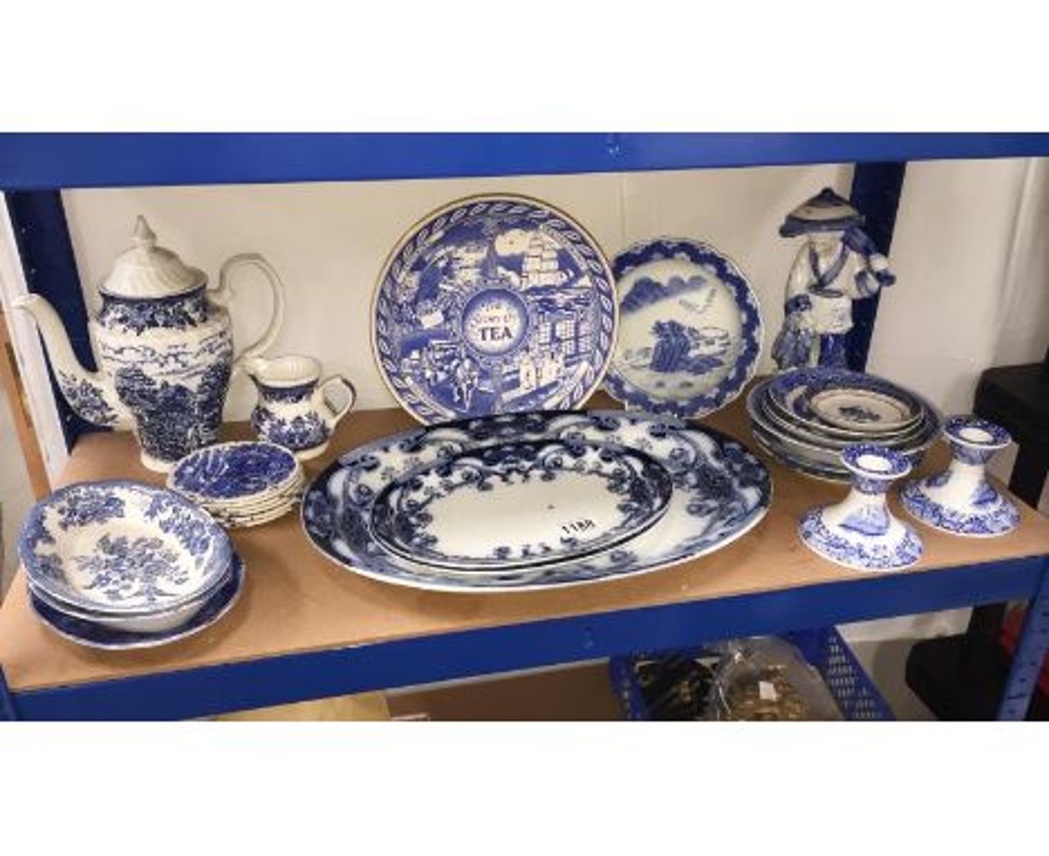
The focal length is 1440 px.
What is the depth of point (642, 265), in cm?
133.8
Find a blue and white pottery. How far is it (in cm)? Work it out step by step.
Pixel: (671, 541)
Edges: (303, 509), (769, 487)
Size in pixels = √((769 - 303)² + (509 - 487)²) = 467 px
Real size ≈ 40.1 cm
Depth = focal length × real size / size in pixels = 1440 × 40.1 / 467 = 123.6 cm
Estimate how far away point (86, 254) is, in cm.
129.3
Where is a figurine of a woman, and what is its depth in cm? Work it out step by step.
Pixel: (825, 281)
Edges: (810, 364), (841, 198)
Size in pixels = √((841 - 810)² + (364 - 198)²) = 169 px
Real size ≈ 15.4 cm
Depth = focal length × real size / size in pixels = 1440 × 15.4 / 169 = 131.2 cm
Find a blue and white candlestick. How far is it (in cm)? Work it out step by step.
Pixel: (864, 516)
Edges: (855, 568), (875, 444)
Size in pixels = √((875 - 855)² + (568 - 444)²) = 126 px
Real size ≈ 10.4 cm
Depth = focal length × real size / size in pixels = 1440 × 10.4 / 126 = 118.9 cm
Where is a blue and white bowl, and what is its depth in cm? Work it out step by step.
Pixel: (122, 550)
Edges: (19, 541), (231, 556)
Size in pixels = √((231 - 19)² + (556 - 541)²) = 213 px
Real size ≈ 17.0 cm
Depth = focal length × real size / size in pixels = 1440 × 17.0 / 213 = 114.9 cm
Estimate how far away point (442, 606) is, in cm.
113.6
